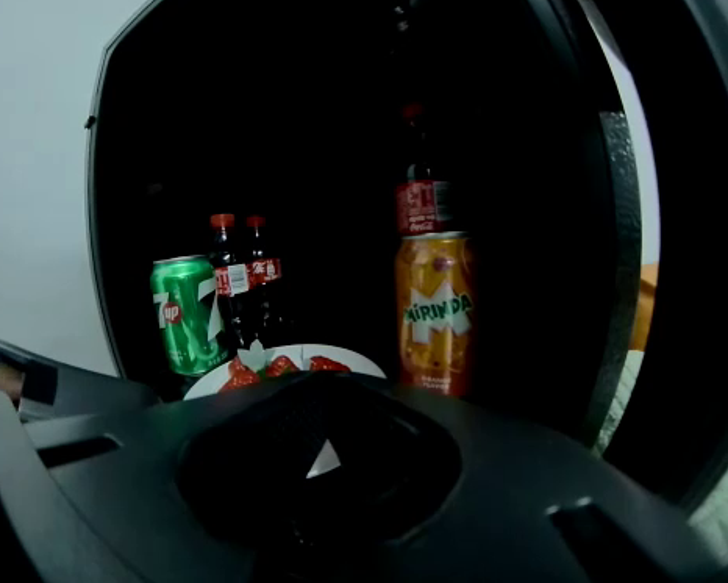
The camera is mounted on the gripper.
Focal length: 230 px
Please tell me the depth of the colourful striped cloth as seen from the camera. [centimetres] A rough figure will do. This photo doesn't show any colourful striped cloth.
In terms of distance from the camera, does the spot at x=196, y=327 exceed the orange Mirinda can? Yes.
